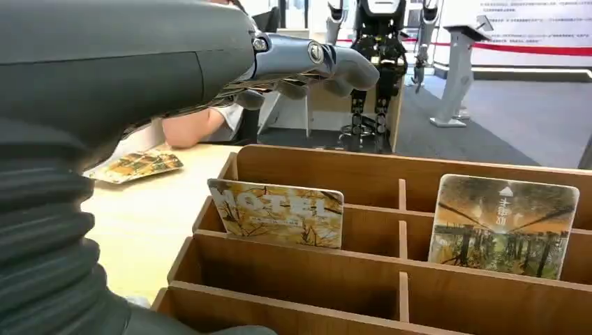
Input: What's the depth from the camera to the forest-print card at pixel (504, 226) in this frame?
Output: 4.7 in.
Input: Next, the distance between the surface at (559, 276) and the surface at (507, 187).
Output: 1.6 in.
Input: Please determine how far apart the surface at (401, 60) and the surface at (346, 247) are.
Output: 77.3 in.
